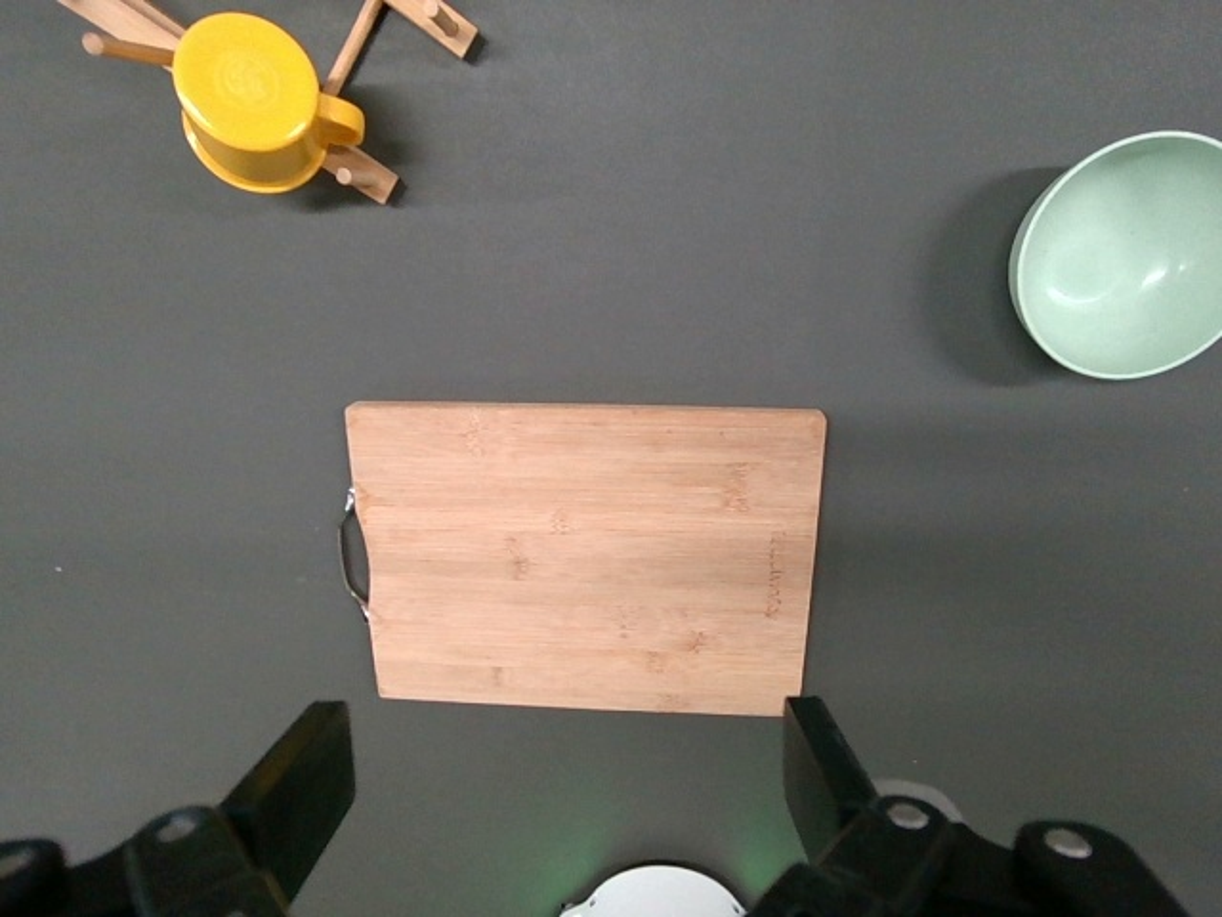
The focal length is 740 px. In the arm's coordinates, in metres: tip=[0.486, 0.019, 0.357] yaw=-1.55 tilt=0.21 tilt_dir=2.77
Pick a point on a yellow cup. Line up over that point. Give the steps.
Yellow cup: at (260, 123)
Where the gripper would land: (642, 413)
Offset right in the image ≈ -0.187 m
Offset up in the image ≈ 0.172 m
Image right, in the arm's axes = (cos(yaw), sin(yaw)) = (cos(-1.55), sin(-1.55)) = (0.021, -1.000)
Image up, in the arm's axes = (-sin(yaw), cos(yaw)) = (1.000, 0.021)
Move = offset right × image right + offset up × image up = -0.187 × (0.021, -1.000) + 0.172 × (1.000, 0.021) = (0.168, 0.191) m
Target = tip + move = (0.486, 0.019) + (0.168, 0.191) = (0.654, 0.210) m
Distance to move = √(0.168² + 0.191²) = 0.254 m
Lined up already (within 0.02 m)? 0.254 ≥ 0.02, so no
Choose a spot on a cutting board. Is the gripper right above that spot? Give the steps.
Cutting board: at (575, 554)
Where the gripper would land: (642, 413)
Offset right in the image ≈ -0.049 m
Offset up in the image ≈ -0.105 m
Image right, in the arm's axes = (cos(yaw), sin(yaw)) = (cos(-1.55), sin(-1.55)) = (0.021, -1.000)
Image up, in the arm's axes = (-sin(yaw), cos(yaw)) = (1.000, 0.021)
Move = offset right × image right + offset up × image up = -0.049 × (0.021, -1.000) + (-0.105) × (1.000, 0.021) = (-0.106, 0.047) m
Target = tip + move = (0.486, 0.019) + (-0.106, 0.047) = (0.380, 0.066) m
Distance to move = √((-0.106)² + 0.047²) = 0.116 m
Lined up (within 0.02 m)? 0.116 ≥ 0.02, so no
